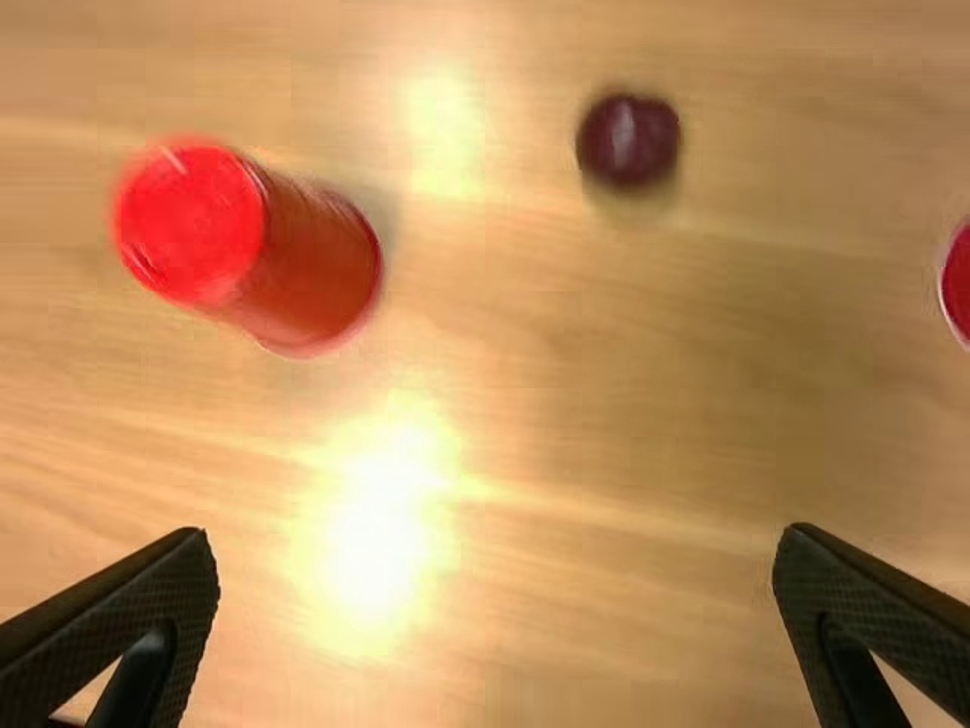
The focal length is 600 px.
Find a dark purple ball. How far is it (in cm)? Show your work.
Pixel: (629, 140)
Edges: (576, 141), (679, 141)
Apparent size = 679 - 576 = 103 px
Real size ≈ 5.0 cm
Depth = focal length × real size / apparent size = 600 × 5.0 / 103 = 29.1 cm
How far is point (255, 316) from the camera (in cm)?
25.8
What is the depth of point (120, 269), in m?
0.344
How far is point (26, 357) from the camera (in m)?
0.348
